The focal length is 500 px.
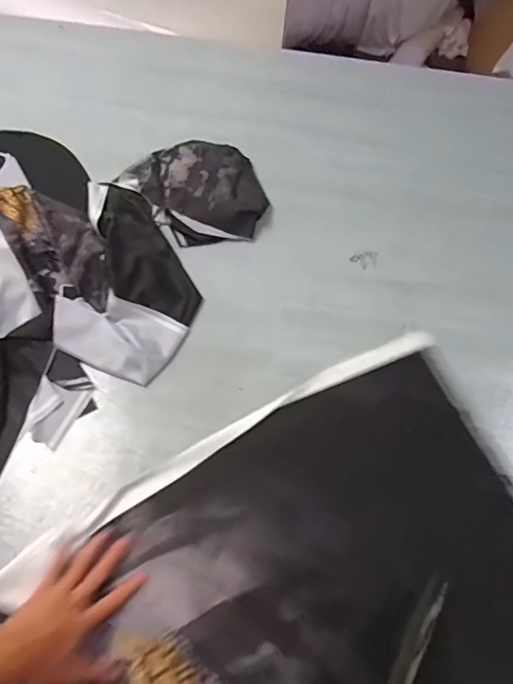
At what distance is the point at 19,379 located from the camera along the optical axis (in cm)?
71.3

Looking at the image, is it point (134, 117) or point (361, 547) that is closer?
point (361, 547)

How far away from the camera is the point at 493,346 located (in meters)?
0.827

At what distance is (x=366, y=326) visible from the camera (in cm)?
79.7

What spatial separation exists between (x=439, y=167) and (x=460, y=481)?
2.215ft

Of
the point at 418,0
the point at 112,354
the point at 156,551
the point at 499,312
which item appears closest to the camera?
the point at 156,551

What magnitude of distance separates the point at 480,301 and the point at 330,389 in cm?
35.5

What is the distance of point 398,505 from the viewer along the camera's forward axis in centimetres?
69.2

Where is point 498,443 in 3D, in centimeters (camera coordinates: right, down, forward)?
(35.0, 14.7, 73.3)

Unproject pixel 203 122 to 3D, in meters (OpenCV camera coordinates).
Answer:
(-0.101, -0.419, 0.935)

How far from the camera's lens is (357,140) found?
40.96 inches

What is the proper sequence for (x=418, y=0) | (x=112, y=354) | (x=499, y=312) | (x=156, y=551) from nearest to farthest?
(x=156, y=551) → (x=112, y=354) → (x=499, y=312) → (x=418, y=0)

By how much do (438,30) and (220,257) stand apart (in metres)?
2.100

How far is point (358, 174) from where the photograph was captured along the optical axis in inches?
41.63

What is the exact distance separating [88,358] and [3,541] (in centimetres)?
26.2

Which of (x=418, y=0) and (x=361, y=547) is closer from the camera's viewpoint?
(x=361, y=547)

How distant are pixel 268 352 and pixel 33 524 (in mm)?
398

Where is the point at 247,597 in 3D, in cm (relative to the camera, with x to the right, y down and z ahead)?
(-1.1, 31.6, 62.9)

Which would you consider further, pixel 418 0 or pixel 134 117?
pixel 418 0

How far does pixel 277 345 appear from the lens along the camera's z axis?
765mm

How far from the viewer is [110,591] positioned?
0.611 meters

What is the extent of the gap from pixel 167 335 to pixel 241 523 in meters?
0.290

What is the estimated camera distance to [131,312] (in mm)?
761
